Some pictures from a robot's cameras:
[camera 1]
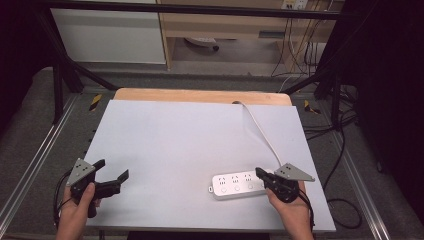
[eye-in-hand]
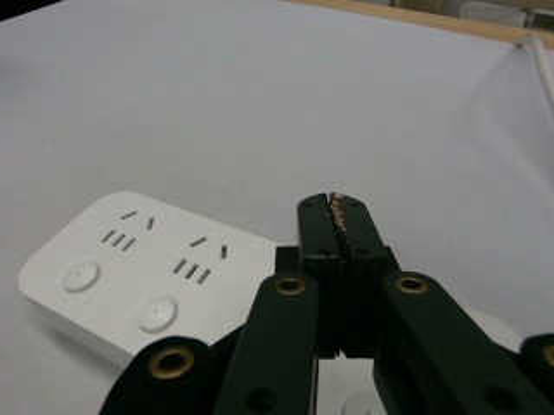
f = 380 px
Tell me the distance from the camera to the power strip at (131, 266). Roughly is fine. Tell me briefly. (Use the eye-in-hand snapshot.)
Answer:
16cm from the camera.
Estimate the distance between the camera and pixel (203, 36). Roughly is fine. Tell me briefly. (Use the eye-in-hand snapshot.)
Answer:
The depth is 42cm.
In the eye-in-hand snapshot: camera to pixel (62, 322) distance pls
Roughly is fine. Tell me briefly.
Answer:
Somewhere near 16cm.
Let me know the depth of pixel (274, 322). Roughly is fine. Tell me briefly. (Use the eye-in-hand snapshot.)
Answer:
Looks like 6cm.
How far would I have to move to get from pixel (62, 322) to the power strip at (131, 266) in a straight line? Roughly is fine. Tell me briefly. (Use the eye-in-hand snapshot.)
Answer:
Around 3cm.
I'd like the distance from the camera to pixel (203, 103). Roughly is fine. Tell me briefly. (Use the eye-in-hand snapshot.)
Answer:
Its depth is about 32cm.
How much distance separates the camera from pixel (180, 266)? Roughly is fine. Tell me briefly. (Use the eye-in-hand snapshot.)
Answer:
16cm, roughly.
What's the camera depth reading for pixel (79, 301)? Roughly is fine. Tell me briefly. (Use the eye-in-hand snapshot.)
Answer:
The depth is 16cm.
